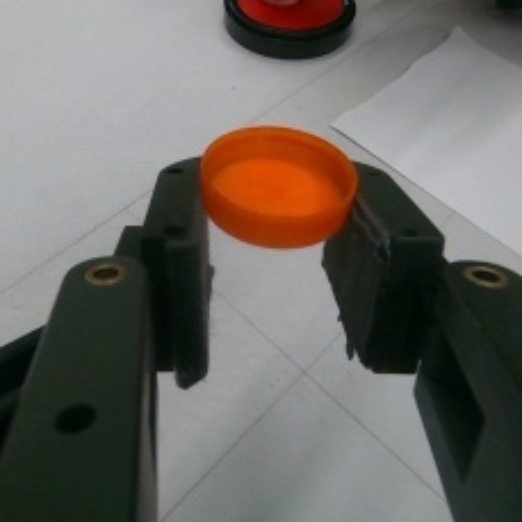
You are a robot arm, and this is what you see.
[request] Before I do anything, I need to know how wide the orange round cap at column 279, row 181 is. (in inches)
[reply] 1.2
